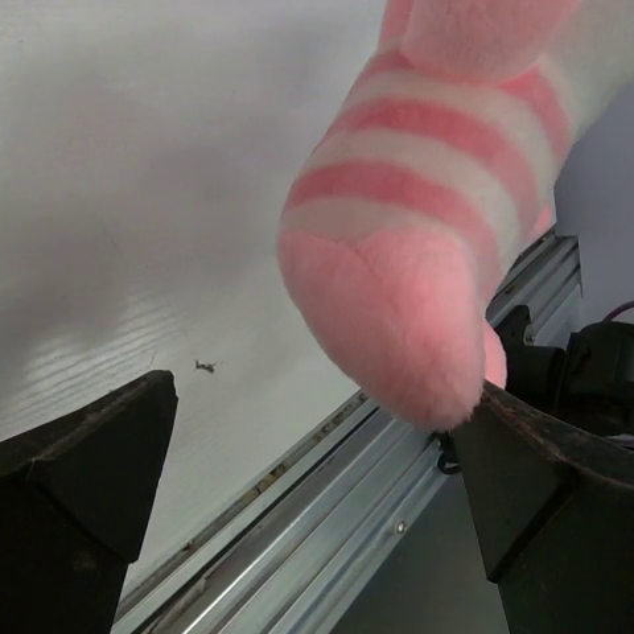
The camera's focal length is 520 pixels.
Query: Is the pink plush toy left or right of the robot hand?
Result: right
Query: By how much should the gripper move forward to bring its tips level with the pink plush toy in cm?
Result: 0.6
